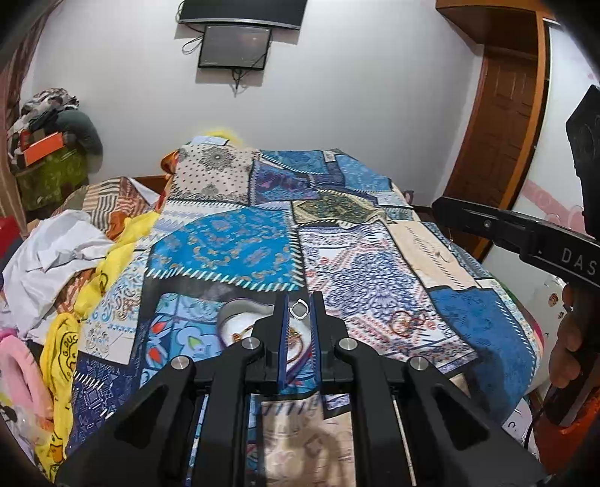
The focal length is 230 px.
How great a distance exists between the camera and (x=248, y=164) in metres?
0.658

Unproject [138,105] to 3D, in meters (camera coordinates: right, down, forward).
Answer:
(-1.034, -0.872, 1.001)

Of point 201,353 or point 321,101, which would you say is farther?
point 321,101

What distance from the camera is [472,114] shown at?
4.884ft

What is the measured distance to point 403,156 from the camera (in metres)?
1.765

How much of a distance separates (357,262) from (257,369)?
286 mm

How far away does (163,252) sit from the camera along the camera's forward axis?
28.8cm

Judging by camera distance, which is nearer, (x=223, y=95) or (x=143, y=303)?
(x=143, y=303)

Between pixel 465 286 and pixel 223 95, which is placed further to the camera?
pixel 223 95

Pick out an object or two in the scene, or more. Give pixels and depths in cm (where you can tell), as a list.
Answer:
- patchwork blue bedspread (240, 247): 34.8 cm
- white shallow dish (240, 324): 22.4 cm
- silver ring (299, 310)

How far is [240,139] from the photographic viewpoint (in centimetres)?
138.2

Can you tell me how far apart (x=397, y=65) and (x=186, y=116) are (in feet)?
5.071

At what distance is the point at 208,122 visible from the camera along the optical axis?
1.247 metres

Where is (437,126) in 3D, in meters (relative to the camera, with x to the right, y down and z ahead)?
(1.238, -1.049, 1.630)

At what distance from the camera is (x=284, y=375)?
74mm

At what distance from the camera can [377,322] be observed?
234 millimetres

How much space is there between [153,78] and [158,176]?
0.821 meters

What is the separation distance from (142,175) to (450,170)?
2.712 meters
